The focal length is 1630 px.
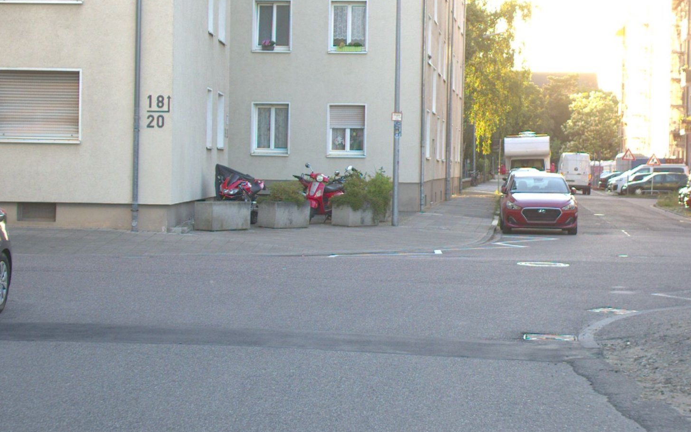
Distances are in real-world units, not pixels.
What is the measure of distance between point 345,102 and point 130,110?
667 inches

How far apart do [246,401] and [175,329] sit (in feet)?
13.3

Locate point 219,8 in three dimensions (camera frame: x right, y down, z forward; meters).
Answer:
(-2.94, -4.82, 38.13)

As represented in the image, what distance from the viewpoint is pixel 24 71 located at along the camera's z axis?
32.6 metres

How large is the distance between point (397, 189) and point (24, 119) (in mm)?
11067

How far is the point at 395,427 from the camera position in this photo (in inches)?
401

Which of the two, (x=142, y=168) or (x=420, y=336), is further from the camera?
(x=142, y=168)

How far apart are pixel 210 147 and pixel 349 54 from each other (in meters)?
13.0

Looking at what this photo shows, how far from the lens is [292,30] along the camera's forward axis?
4926 centimetres

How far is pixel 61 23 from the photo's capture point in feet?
106

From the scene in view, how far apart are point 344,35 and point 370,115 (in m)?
2.51

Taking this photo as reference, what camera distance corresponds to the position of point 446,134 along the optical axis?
5406 cm

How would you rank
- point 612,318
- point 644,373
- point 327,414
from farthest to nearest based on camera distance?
1. point 612,318
2. point 644,373
3. point 327,414

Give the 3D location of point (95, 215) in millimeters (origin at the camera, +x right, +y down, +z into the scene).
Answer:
(-5008, -15, 32655)

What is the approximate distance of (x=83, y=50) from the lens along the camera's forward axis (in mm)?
32390

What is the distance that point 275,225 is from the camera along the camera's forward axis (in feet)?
116

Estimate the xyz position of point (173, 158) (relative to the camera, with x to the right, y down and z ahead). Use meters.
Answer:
(-3.42, -1.15, 32.40)

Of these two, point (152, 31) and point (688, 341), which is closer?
point (688, 341)

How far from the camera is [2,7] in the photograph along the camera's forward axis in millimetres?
32427

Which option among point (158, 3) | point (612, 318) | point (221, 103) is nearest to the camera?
point (612, 318)

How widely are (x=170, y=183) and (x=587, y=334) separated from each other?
17.4m

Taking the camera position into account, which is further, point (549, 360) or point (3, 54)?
point (3, 54)

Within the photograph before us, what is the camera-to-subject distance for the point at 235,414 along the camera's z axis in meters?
10.3
